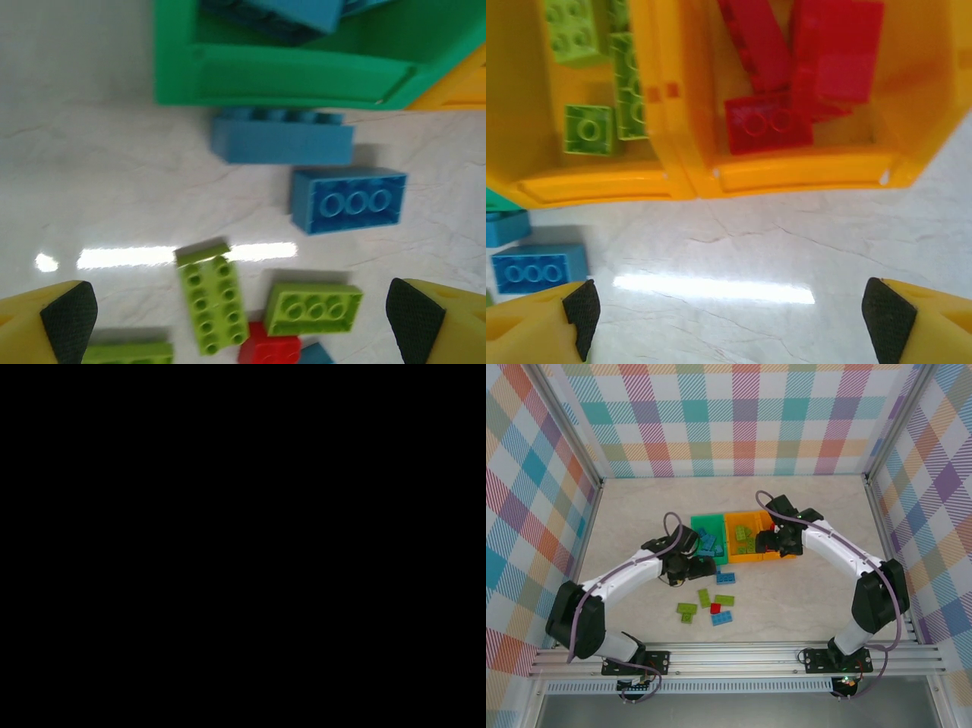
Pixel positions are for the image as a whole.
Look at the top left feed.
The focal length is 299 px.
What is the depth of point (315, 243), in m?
0.192
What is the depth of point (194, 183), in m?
0.157
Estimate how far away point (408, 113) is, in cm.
18.8
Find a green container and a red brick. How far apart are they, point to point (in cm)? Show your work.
Green container: at (281, 76), depth ≈ 11.7 cm
Red brick: at (269, 350), depth ≈ 17.8 cm
Difference across the image ≈ 14.3 cm
Depth difference = 17.8 - 11.7 = 6.1 cm
Straight-line distance = √(difference across the image² + depth difference²) = √(14.3² + 6.1²) = 15.5 cm
